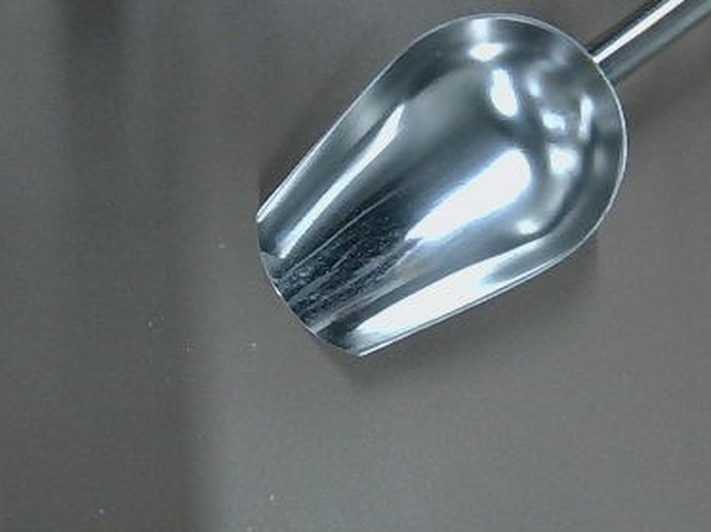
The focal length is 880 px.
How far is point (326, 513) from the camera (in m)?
0.362
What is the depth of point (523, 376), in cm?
36.1
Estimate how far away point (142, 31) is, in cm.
36.0
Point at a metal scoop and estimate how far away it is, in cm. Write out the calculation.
Position in the image: (473, 164)
Endpoints: (467, 18), (622, 173)
Size in pixels = √((622 − 467)² + (173 − 18)²) = 219 px
True size ≈ 8.0 cm
Distance = focal length × true size / size in pixels = 880 × 8.0 / 219 = 32.1 cm
